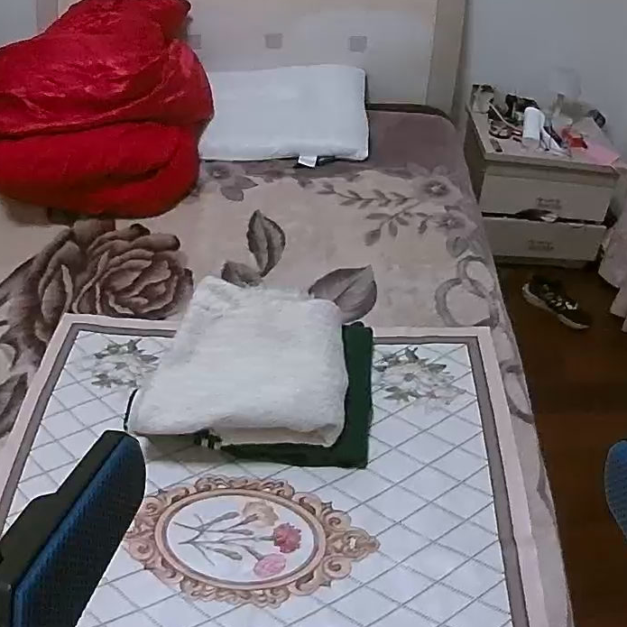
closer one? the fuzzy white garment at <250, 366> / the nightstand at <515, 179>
The fuzzy white garment, by the look of it.
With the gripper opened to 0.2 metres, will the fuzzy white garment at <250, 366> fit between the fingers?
No
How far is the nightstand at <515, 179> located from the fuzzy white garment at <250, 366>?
Close to 111.9 centimetres.
